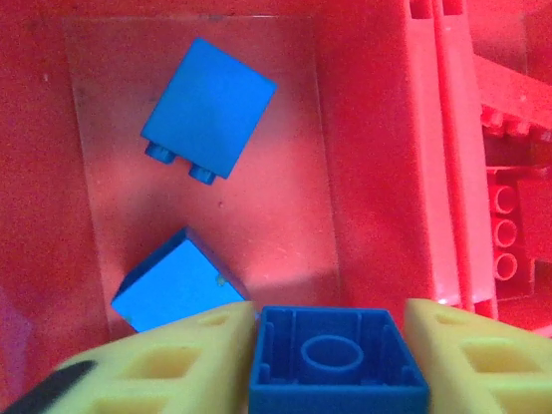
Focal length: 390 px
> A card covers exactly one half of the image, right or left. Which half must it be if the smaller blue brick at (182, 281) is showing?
right
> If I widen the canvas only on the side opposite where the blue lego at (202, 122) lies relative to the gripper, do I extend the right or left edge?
right
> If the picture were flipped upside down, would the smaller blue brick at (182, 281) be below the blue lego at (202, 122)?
no
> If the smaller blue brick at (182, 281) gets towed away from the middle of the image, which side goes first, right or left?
left
